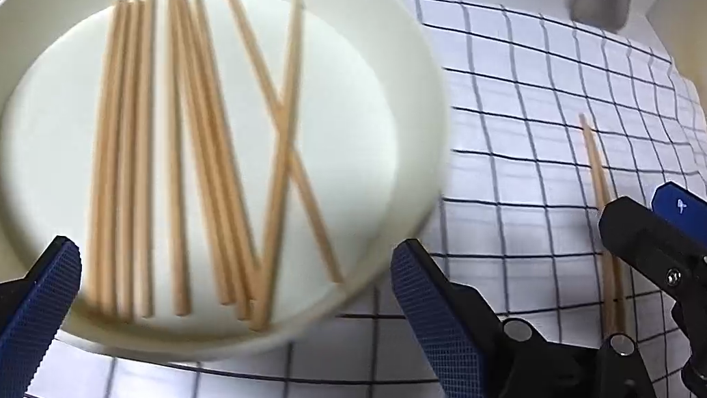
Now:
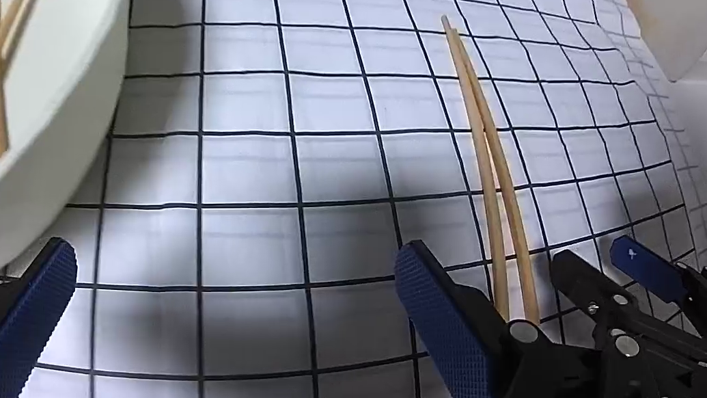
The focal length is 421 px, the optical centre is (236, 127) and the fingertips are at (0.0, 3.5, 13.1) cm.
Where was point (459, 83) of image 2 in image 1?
[591, 171]
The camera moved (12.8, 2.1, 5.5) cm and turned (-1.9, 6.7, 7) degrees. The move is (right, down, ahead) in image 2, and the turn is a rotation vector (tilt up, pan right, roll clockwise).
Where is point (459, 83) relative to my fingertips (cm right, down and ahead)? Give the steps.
In image 1: (591, 171)
Lens distortion: too large to triangulate
Estimated depth ≈ 23.9 cm
Right of the camera ≈ 14.1 cm
Down from the camera ≈ -2.8 cm
Offset = (right, down, depth) − fingertips = (14.1, -2.8, 23.9) − (0.0, 3.5, 13.1) = (14.1, -6.3, 10.8) cm
Between the fingers? no
